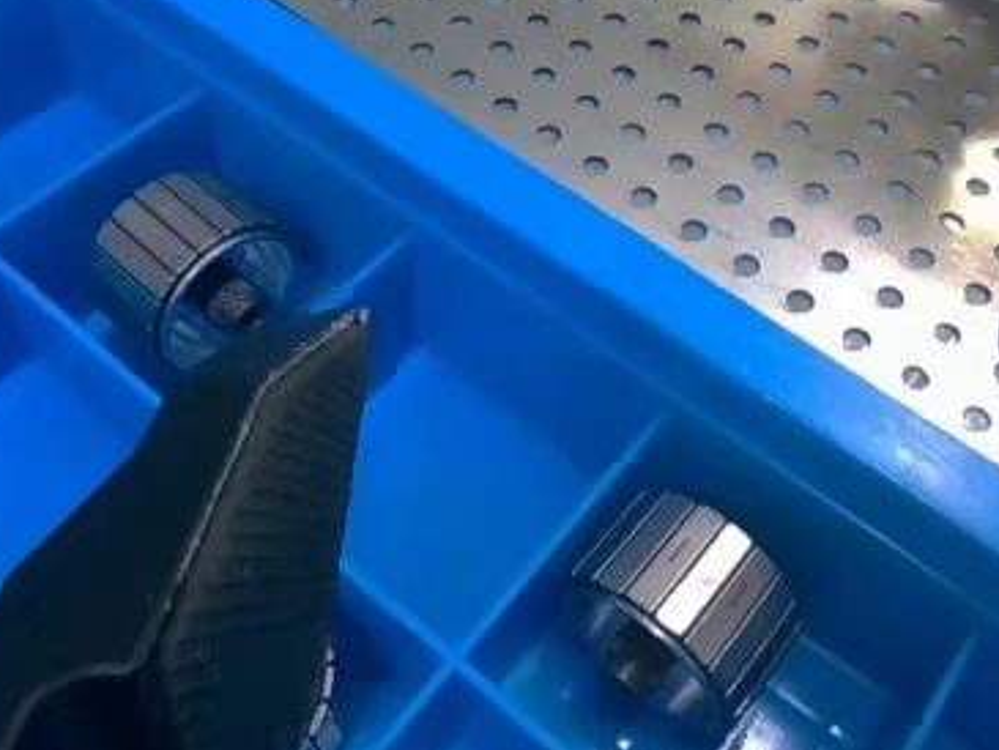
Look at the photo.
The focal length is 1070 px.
How wide is the metal roller @ (685, 606) from the gripper's point of view? Use m.
0.032 m
